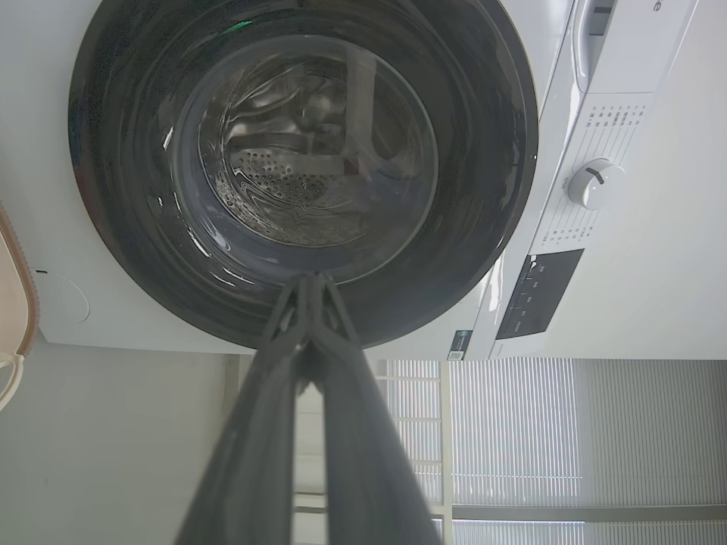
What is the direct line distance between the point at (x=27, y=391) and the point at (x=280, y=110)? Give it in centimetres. 64.1 centimetres.
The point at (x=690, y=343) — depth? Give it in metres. 0.713 metres.
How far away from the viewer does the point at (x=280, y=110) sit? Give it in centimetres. 42.7 centimetres.
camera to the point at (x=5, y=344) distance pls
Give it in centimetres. 38.6 centimetres.
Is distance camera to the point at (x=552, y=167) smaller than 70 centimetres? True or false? True.
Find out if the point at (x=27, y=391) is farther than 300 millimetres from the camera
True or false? True.
